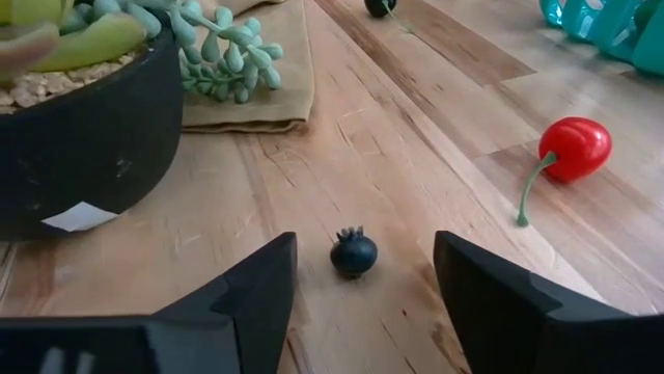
Next, the distance between the small dark berry at [354, 252] and the plant pot at [84, 135]. Report lengths in inches. Roughly is fine. -> Just about 3 inches.
